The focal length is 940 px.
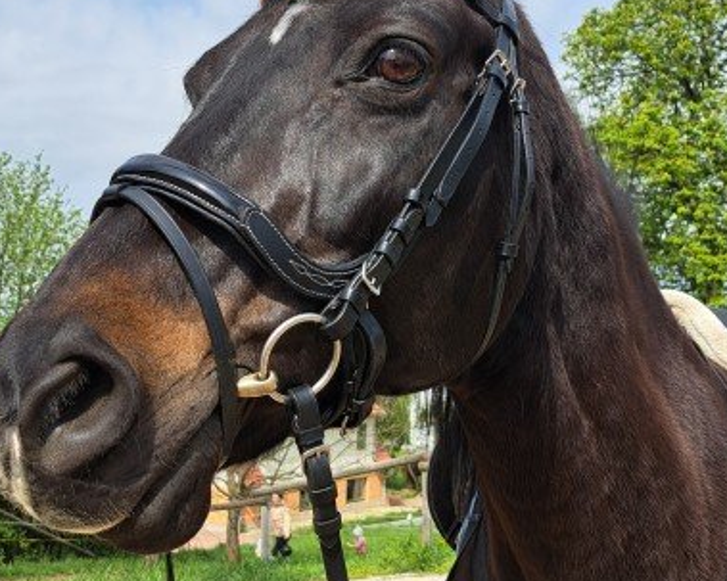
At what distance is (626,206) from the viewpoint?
234 centimetres

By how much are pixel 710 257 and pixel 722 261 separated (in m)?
0.27

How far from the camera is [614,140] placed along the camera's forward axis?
22161mm

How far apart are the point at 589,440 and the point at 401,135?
78 cm

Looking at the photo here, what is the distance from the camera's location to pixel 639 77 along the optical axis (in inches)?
951

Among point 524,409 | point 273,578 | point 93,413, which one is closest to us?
point 93,413

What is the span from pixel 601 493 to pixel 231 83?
1129 mm

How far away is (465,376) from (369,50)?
0.68 meters

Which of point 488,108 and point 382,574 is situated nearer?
point 488,108

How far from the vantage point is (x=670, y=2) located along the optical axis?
23.9 meters

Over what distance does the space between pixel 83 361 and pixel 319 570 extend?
12767 millimetres

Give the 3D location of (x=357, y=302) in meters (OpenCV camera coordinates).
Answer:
(-0.01, 0.02, 1.56)

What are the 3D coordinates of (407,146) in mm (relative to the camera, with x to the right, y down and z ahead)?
(78, -255, 1671)

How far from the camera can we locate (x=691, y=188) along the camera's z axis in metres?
21.8

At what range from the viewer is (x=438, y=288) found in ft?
5.59

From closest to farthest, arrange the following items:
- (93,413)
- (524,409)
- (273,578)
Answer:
(93,413) → (524,409) → (273,578)

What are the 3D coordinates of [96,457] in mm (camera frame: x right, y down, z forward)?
(-388, 243, 1345)

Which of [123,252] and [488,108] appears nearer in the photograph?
[123,252]

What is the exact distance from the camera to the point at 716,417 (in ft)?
7.63

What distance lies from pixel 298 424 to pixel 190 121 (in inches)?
22.6

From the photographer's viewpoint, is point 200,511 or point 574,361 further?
point 574,361

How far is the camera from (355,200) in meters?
1.61

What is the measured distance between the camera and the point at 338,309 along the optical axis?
156 centimetres
